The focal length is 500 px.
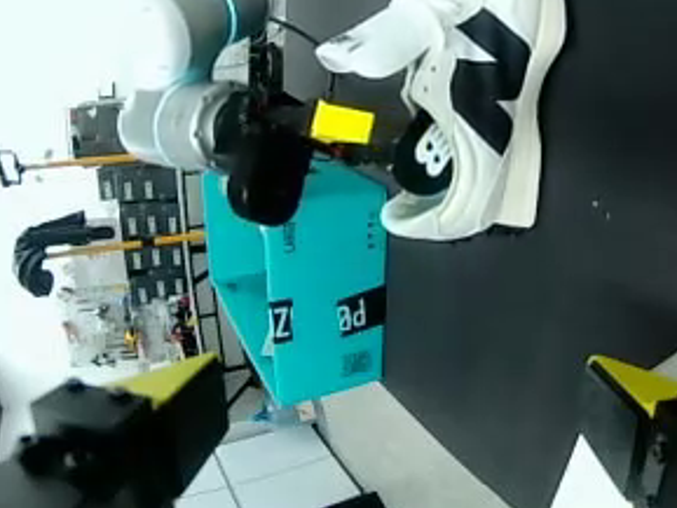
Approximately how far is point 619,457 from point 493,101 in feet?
0.957

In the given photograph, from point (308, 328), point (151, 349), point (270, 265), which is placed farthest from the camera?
point (151, 349)

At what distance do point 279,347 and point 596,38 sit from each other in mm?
482

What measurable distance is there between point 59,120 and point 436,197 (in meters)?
3.209

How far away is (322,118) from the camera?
0.350 metres

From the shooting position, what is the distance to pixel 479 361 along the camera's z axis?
1.617 ft

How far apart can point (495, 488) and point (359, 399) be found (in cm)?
231.3

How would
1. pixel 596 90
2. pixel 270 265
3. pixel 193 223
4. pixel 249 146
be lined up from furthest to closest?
pixel 193 223 → pixel 270 265 → pixel 249 146 → pixel 596 90

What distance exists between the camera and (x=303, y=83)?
78.5 centimetres

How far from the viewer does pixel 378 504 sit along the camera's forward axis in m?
2.782

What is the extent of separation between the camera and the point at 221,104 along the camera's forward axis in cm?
44.1

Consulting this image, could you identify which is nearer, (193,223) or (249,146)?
(249,146)

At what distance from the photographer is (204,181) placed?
34.78 inches

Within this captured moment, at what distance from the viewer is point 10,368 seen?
10.754ft

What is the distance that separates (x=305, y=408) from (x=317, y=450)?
0.320 meters

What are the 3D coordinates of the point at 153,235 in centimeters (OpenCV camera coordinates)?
(-114.2, -9.1, 289.4)

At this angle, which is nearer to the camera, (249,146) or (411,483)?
(249,146)

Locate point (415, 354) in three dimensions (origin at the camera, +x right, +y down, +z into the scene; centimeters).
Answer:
(9.5, 12.8, 60.7)

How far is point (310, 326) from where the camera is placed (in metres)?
0.609

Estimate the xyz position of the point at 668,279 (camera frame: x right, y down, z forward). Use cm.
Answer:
(22.0, 2.4, 27.9)

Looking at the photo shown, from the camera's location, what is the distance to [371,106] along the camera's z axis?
1.953 ft

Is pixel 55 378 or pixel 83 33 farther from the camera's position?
pixel 55 378

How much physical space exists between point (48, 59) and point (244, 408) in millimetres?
2808
